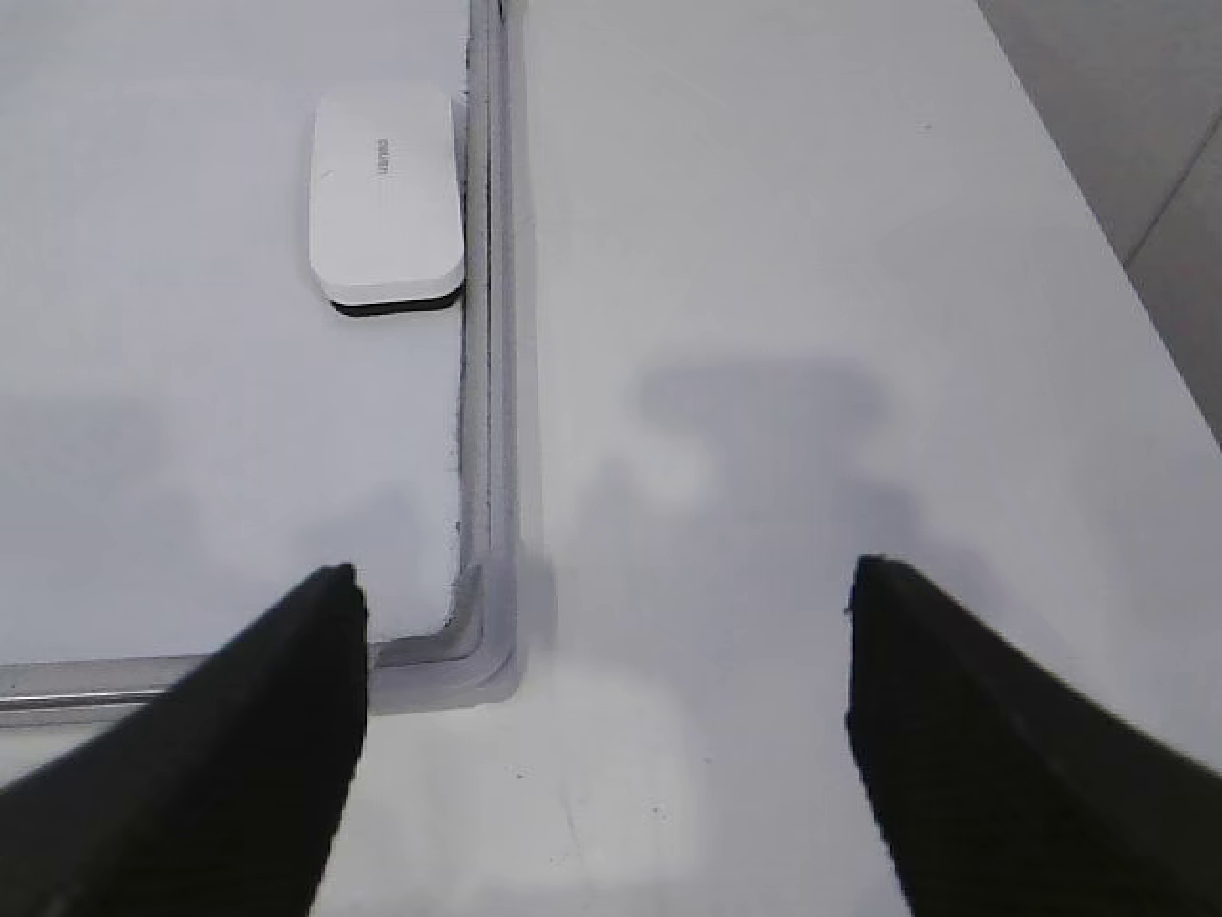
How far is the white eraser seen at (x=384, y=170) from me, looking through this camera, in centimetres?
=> 42cm
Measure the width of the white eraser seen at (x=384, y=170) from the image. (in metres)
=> 0.06m
